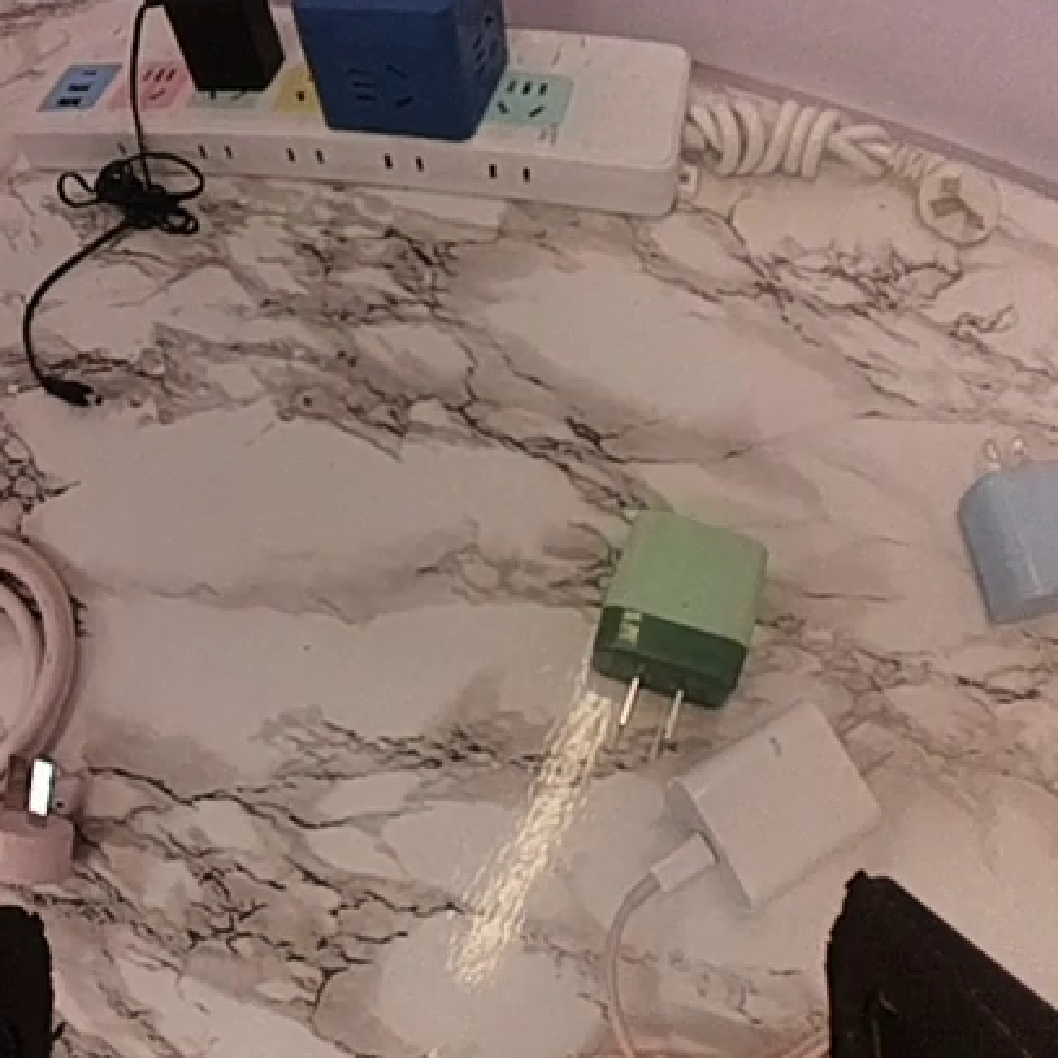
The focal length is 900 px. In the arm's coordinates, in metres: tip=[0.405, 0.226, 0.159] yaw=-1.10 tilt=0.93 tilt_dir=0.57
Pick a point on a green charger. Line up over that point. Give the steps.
Green charger: at (682, 601)
Where the gripper would land: (500, 946)
Gap right in the picture ≈ 0.054 m
Gap up in the picture ≈ 0.087 m
Picture right, in the arm's axes = (cos(yaw), sin(yaw)) = (cos(-1.10), sin(-1.10)) = (0.454, -0.891)
Picture up, in the arm's axes = (-sin(yaw), cos(yaw)) = (0.891, 0.454)
Move = gap right * picture right + gap up * picture up = 0.054 * (0.454, -0.891) + 0.087 * (0.891, 0.454) = (0.102, -0.009) m
Goal = tip + move = (0.405, 0.226) + (0.102, -0.009) = (0.507, 0.217) m
Length of the move = sqrt(0.102^2 + (-0.009)^2) = 0.102 m
Lined up already (within 0.02 m)? 0.102 >= 0.02, so no
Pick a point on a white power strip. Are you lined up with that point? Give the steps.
White power strip: at (583, 120)
Where the gripper would land: (500, 946)
Gap right in the picture ≈ 0.049 m
Gap up in the picture ≈ 0.272 m
Picture right, in the arm's axes = (cos(yaw), sin(yaw)) = (cos(-1.10), sin(-1.10)) = (0.454, -0.891)
Picture up, in the arm's axes = (-sin(yaw), cos(yaw)) = (0.891, 0.454)
Move = gap right * picture right + gap up * picture up = 0.049 * (0.454, -0.891) + 0.272 * (0.891, 0.454) = (0.265, 0.080) m
Goal = tip + move = (0.405, 0.226) + (0.265, 0.080) = (0.670, 0.306) m
Length of the move = sqrt(0.265^2 + 0.080^2) = 0.277 m
Lined up (within 0.02 m)? 0.277 >= 0.02, so no
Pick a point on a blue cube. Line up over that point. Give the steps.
Blue cube: at (399, 11)
Where the gripper would land: (500, 946)
Gap right in the picture ≈ -0.012 m
Gap up in the picture ≈ 0.270 m
Picture right, in the arm's axes = (cos(yaw), sin(yaw)) = (cos(-1.10), sin(-1.10)) = (0.454, -0.891)
Picture up, in the arm's axes = (-sin(yaw), cos(yaw)) = (0.891, 0.454)
Move = gap right * picture right + gap up * picture up = -0.012 * (0.454, -0.891) + 0.270 * (0.891, 0.454) = (0.235, 0.133) m
Goal = tip + move = (0.405, 0.226) + (0.235, 0.133) = (0.640, 0.359) m
Length of the move = sqrt(0.235^2 + 0.133^2) = 0.270 m
Lined up already (within 0.02 m)? 0.270 >= 0.02, so no
